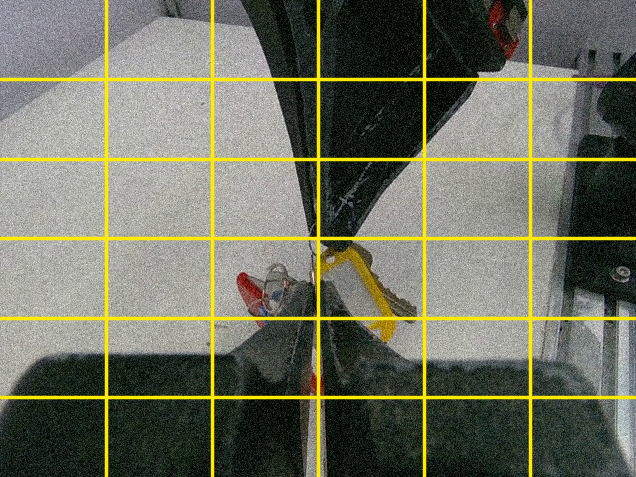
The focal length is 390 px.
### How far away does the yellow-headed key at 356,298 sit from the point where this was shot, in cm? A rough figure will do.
32 cm

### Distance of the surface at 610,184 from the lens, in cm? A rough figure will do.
32 cm

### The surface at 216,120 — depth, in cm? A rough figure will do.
49 cm

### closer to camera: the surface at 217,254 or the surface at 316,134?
The surface at 316,134

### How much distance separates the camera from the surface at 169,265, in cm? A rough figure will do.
36 cm

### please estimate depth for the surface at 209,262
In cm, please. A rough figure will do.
36 cm

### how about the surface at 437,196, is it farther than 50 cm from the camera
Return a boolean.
False

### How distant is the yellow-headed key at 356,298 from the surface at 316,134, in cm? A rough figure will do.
21 cm

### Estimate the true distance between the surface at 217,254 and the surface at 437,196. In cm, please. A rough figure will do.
22 cm

